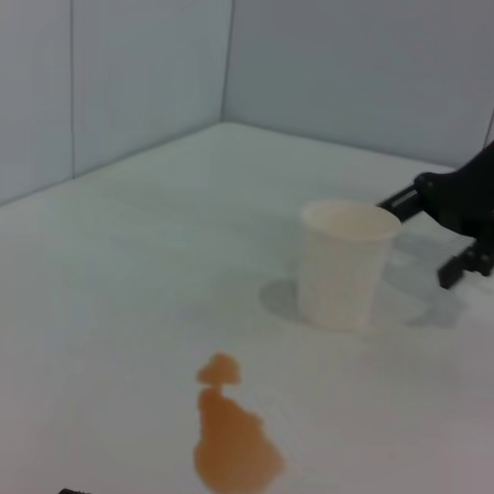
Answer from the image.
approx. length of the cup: 10 centimetres.
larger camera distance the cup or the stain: The cup.
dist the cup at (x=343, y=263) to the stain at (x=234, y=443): 15 centimetres.
